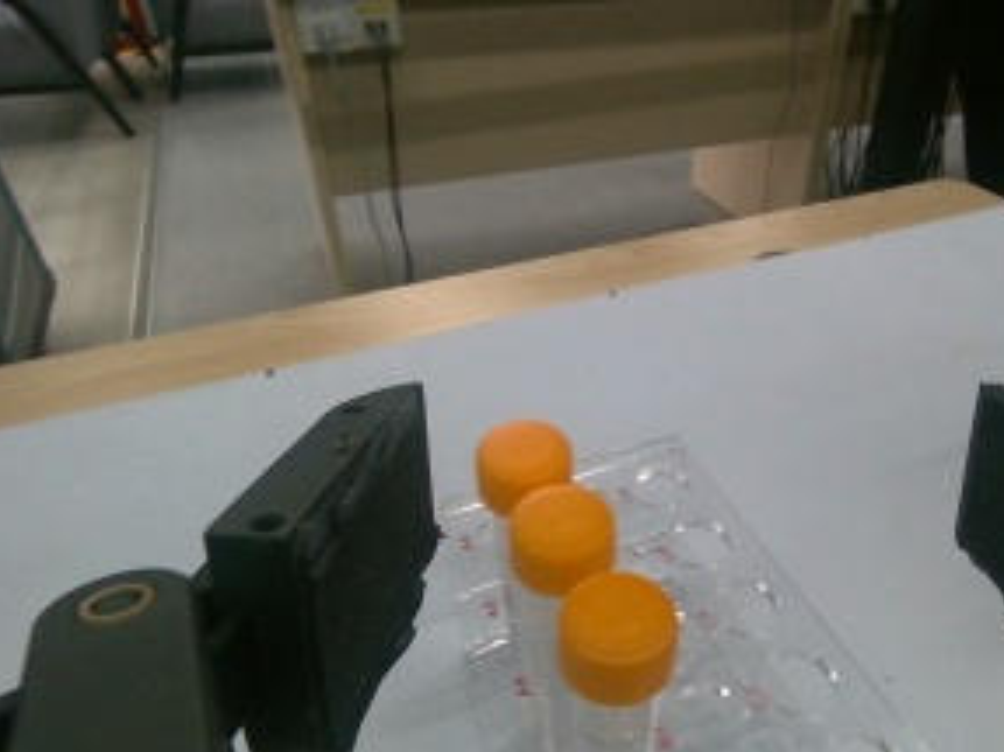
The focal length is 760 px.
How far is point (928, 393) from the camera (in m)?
0.391
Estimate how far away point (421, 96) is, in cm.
144.0
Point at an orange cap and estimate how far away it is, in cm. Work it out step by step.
Pixel: (617, 620)
Opposite edges: (617, 575), (617, 704)
Size in the image = 704 - 575 = 129 px
True size: about 2.2 cm
Depth = focal length * true size / size in the image = 760 * 2.2 / 129 = 13.0 cm
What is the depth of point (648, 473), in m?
0.233
